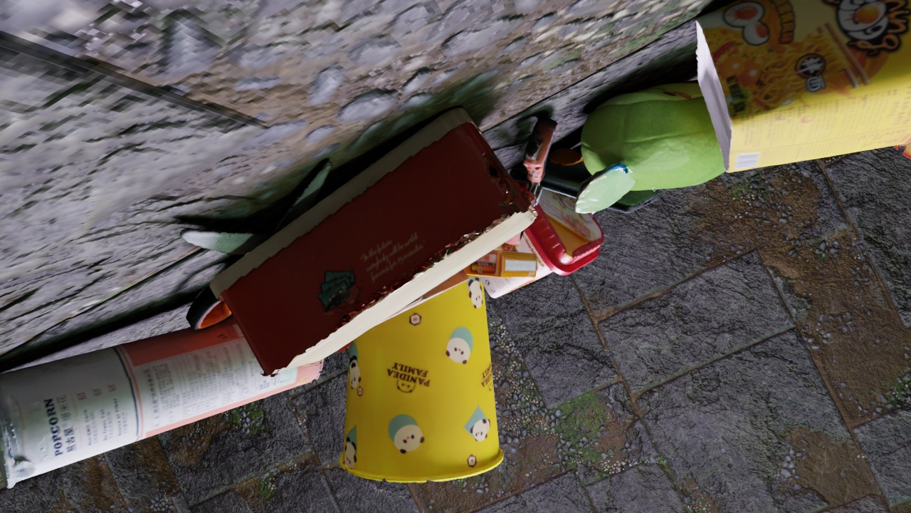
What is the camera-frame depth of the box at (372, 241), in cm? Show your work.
Opposite edges: (241, 330), (500, 161)
Actual size across the line of sight ≈ 17.4 cm
Size in pixels = sqrt((500 - 241)^2 + (330 - 161)^2) = 309 px
Focal length ≈ 650 px
Depth = focal length * actual size / size in pixels = 650 * 17.4 / 309 = 36.6 cm
